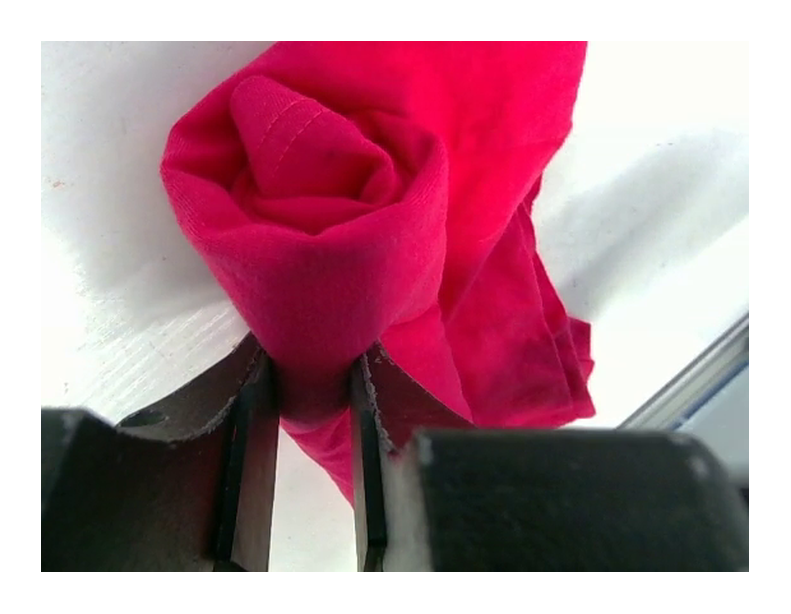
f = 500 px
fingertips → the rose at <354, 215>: 0.041 metres
